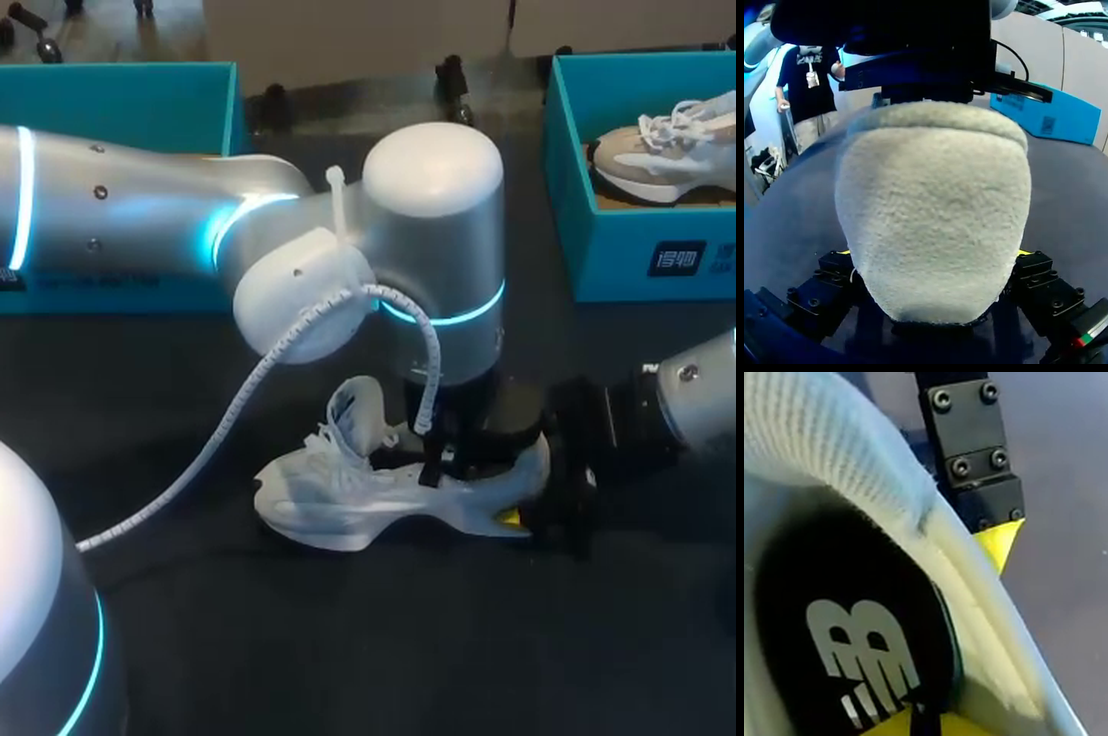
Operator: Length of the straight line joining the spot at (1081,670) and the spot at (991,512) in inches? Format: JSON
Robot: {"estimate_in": 4.0}
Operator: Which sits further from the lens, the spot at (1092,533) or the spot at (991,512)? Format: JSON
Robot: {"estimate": "spot at (1092,533)"}
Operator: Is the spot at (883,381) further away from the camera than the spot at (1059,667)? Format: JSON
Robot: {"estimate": true}
